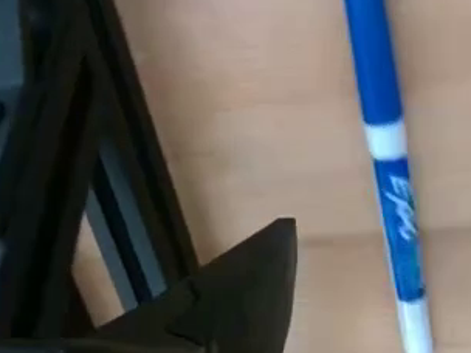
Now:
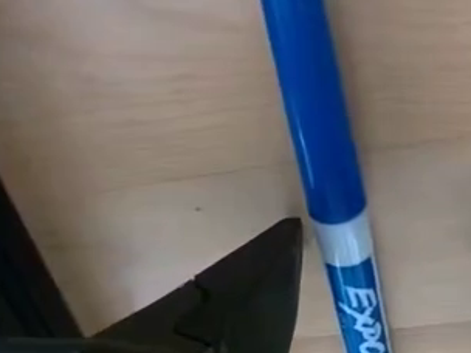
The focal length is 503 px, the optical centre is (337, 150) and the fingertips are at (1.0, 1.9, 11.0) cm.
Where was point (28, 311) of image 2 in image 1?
[160, 205]
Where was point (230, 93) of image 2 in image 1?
[313, 40]
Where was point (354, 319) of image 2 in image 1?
[394, 205]
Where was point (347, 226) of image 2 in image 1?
[391, 134]
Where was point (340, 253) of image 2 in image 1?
[385, 154]
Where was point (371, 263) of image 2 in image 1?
[406, 164]
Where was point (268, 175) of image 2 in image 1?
[337, 102]
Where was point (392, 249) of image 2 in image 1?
[425, 165]
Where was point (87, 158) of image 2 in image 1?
[207, 86]
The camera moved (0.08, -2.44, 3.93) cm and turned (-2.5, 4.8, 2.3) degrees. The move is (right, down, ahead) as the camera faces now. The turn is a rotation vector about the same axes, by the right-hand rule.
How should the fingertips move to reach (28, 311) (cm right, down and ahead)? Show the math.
Match in image 1: (160, 205)
Lens distortion: small
Corrected for the turn = (160, 205) rotated by (2.5, -4.8, -2.3) degrees = (114, 192)
Disparity in y = 192 - 311 = -119 px
Pixels from centre = 192 - 150 = 42 px
Depth = (focal length · move down - pixels from centre · move ahead) / disparity = (503 · (-2.44) - 42 · 3.93) / (-119) = (-1227.32 - 165.06) / (-119) = -1392.38 / (-119) = 11.7 cm
Right of the camera = (x - centre x) · depth / focal length = (28 - 337) · 11.7 / 503 = -7.2 cm
Down from the camera = (y - centre y) · depth / focal length = (311 - 150) · 11.7 / 503 = 3.7 cm
From the fingertips = (right, down, depth) - fingertips = (-7.2, 3.7, 11.7) - (1.0, 1.9, 11.0) = (-8.2, 1.8, 0.7) cm
Would closing now pinch that exact spot? no
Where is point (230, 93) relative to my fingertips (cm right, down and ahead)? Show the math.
Match in image 1: (313, 40)
Lens distortion: small
Corrected for the turn = (313, 40) rotated by (2.5, -4.8, -2.3) degrees = (265, 18)
Disparity in y = 18 - 93 = -75 px
Pixels from centre = 18 - 150 = -132 px
Depth = (focal length · move down - pixels from centre · move ahead) / disparity = (503 · (-2.44) - (-132) · 3.93) / (-75) = (-1227.32 - (-518.76)) / (-75) = -708.56 / (-75) = 9.4 cm
Right of the camera = (x - centre x) · depth / focal length = (230 - 337) · 9.4 / 503 = -2.0 cm
Down from the camera = (y - centre y) · depth / focal length = (93 - 150) · 9.4 / 503 = -1.1 cm
From the fingertips = (right, down, depth) - fingertips = (-2.0, -1.1, 9.4) - (1.0, 1.9, 11.0) = (-3.0, -3.0, -1.6) cm
Would closing now pinch that exact spot? no
